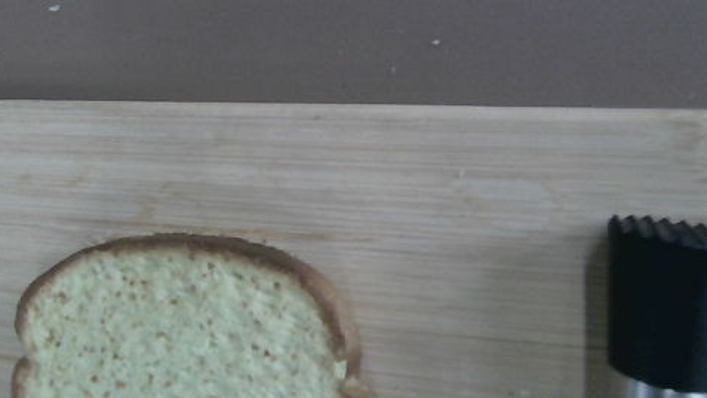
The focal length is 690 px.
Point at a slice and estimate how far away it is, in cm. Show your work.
Location: (188, 369)
Edge pixels: (17, 366), (359, 366)
Span in pixels = 359 − 17 = 342 px
Actual span ≈ 10.5 cm
Depth = focal length × actual span ÷ span in pixels = 690 × 10.5 ÷ 342 = 21.2 cm
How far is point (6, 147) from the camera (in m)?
0.23
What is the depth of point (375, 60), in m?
0.21
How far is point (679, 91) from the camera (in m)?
0.19
